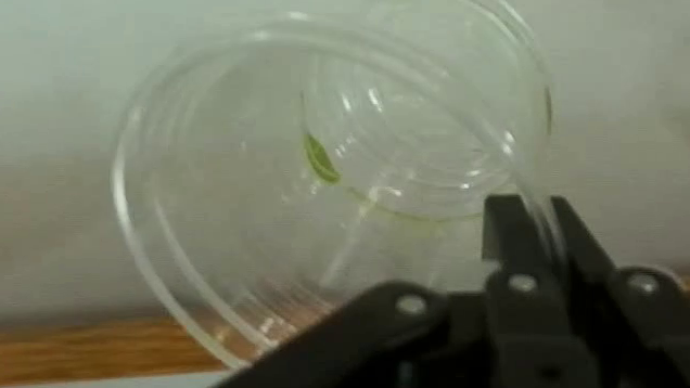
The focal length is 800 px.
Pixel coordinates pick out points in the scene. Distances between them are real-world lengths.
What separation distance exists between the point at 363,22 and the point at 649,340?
0.667ft

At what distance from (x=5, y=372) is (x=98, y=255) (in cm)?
9.9

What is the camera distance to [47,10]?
290 millimetres

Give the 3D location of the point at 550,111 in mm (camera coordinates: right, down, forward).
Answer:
(81, -33, 308)

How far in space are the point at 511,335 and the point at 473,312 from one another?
2.1cm

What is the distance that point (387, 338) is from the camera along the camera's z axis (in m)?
0.112

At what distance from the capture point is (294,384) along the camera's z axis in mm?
103

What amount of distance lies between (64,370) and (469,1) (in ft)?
0.617

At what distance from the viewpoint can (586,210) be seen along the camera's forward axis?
344 millimetres

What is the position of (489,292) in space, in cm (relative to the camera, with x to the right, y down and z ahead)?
(2.3, 1.5, 12.5)

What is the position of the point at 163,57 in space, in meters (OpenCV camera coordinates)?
(-0.068, -0.051, 0.302)

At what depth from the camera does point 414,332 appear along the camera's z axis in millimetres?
114

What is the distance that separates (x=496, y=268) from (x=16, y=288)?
30.8cm

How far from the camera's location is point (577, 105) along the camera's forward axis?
0.310 metres

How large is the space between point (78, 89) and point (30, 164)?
4.6 cm

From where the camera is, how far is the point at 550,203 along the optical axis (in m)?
0.158

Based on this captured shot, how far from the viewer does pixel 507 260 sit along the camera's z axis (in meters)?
0.138

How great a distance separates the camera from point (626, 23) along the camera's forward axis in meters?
0.286
